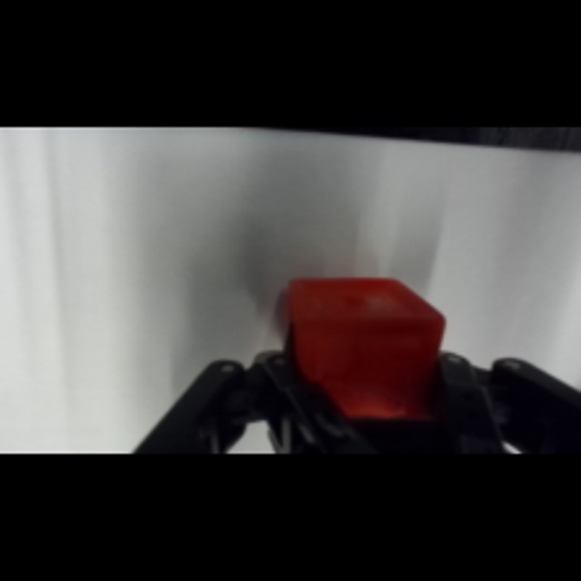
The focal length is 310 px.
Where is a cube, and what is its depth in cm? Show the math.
Pixel: (364, 343)
Opposite edges: (294, 348), (439, 348)
Size in pixels = 439 − 294 = 145 px
True size ≈ 5.3 cm
Depth = focal length × true size ÷ size in pixels = 310 × 5.3 ÷ 145 = 11.3 cm
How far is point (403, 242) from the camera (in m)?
0.17
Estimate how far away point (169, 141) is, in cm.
15.2
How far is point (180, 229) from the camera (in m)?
0.16
